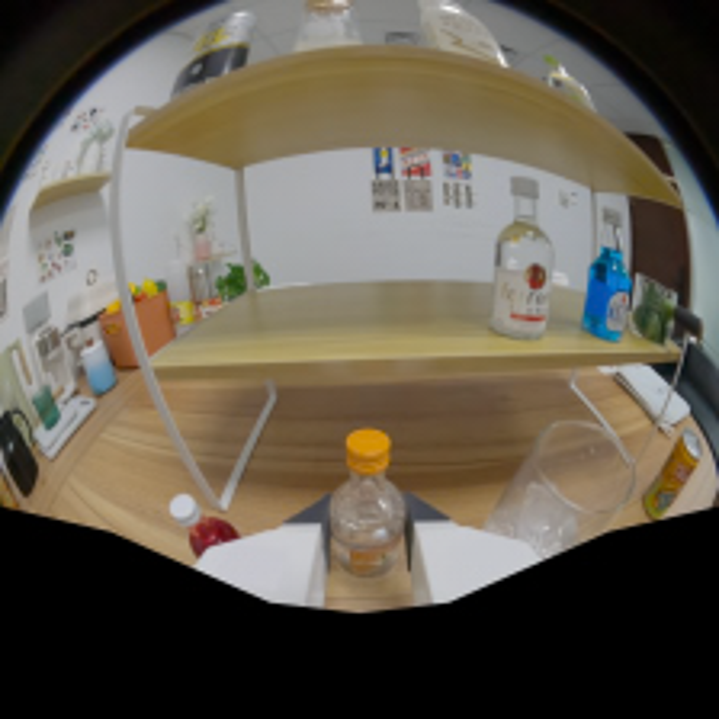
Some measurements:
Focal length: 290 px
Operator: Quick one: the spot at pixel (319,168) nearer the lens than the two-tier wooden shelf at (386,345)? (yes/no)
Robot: No.
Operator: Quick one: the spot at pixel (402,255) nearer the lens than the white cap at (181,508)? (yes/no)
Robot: No.
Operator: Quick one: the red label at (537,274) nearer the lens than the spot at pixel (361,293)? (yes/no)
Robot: Yes.
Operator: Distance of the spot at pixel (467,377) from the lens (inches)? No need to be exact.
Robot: Approx. 16in.
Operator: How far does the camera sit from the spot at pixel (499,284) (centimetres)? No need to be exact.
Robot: Approx. 14cm.
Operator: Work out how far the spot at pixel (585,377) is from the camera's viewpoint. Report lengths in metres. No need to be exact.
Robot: Approx. 0.38m.
